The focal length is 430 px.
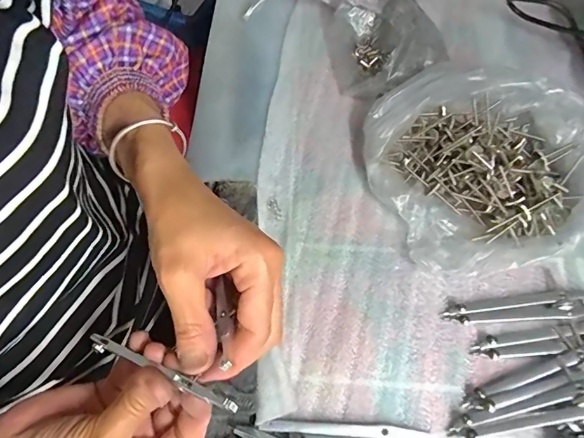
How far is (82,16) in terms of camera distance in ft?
0.960

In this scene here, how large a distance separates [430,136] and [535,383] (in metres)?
0.210

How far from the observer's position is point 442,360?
12.76 inches

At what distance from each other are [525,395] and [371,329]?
112 millimetres

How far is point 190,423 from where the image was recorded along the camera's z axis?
0.237 metres

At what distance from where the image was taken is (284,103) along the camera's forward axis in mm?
414

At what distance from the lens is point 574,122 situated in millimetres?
368

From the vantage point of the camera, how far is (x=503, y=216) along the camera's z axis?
0.350 m

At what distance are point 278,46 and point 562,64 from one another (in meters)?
0.290

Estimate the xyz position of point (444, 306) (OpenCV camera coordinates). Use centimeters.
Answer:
(11.9, 6.9, 34.0)

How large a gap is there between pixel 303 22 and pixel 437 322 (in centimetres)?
32.6

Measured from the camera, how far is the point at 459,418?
1.002 ft

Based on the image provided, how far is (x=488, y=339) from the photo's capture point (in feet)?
1.078

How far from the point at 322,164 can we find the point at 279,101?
3.18 inches

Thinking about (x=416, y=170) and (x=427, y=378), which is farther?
(x=416, y=170)

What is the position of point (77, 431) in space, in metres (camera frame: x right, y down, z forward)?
(-0.110, 0.109, 0.212)

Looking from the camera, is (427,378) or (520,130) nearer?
(427,378)

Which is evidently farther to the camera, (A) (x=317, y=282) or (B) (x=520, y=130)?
(B) (x=520, y=130)

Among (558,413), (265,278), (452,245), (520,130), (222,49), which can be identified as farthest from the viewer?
(222,49)

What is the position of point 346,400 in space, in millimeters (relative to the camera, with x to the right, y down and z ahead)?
(39, 131, 309)

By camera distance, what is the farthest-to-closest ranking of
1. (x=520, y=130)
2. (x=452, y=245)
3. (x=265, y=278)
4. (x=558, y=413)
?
(x=520, y=130), (x=452, y=245), (x=558, y=413), (x=265, y=278)

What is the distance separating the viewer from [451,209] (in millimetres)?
364

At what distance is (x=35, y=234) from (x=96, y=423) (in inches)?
4.27
